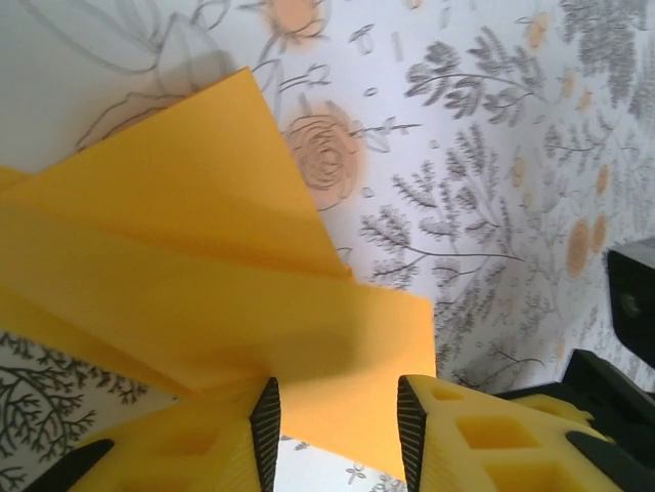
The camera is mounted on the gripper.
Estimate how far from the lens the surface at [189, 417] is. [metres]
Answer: 0.070 m or so.
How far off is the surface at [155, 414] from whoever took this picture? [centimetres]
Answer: Depth: 7.2 cm.
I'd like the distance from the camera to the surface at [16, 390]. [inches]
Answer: Approximately 2.9 in.
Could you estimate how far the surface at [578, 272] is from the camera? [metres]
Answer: Around 0.266 m.
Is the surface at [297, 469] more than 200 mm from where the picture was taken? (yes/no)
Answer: No
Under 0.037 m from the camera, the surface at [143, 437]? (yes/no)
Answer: No
